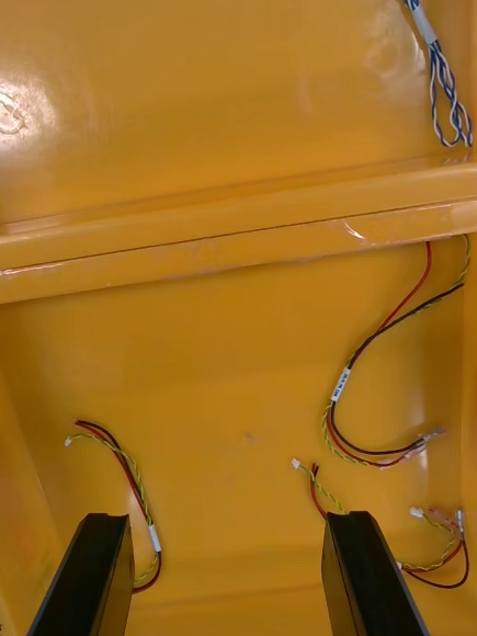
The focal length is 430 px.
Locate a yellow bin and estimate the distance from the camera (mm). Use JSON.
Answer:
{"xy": [194, 328], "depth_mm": 273}

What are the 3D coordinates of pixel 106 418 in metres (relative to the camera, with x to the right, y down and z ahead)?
(-0.089, 0.068, 0.290)

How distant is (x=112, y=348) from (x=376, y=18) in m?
0.238

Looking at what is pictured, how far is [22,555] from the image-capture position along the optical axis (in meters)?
0.276

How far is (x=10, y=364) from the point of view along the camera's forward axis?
27.6 centimetres

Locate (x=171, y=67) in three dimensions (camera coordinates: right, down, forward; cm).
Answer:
(-3.6, -13.4, 22.8)

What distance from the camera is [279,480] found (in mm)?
308

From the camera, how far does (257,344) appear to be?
0.277m

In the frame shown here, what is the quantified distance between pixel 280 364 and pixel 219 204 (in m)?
0.127

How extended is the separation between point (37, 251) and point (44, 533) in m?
0.220

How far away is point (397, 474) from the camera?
0.308 metres

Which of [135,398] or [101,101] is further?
[135,398]

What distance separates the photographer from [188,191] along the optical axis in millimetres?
247

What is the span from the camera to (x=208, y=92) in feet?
0.763

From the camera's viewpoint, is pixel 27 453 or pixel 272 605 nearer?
pixel 27 453

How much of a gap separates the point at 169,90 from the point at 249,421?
20.8 cm

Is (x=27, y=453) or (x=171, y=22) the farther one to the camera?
(x=27, y=453)

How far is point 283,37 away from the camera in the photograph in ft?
0.739
